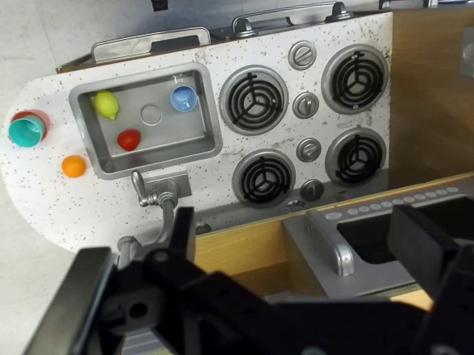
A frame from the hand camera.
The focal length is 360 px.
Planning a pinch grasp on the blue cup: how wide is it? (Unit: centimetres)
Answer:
Around 5.1 cm
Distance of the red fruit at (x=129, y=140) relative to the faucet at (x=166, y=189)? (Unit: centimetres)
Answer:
Around 13.0 cm
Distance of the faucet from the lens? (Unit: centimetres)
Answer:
Around 67.4 cm
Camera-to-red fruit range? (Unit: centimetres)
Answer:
Around 71.1 cm
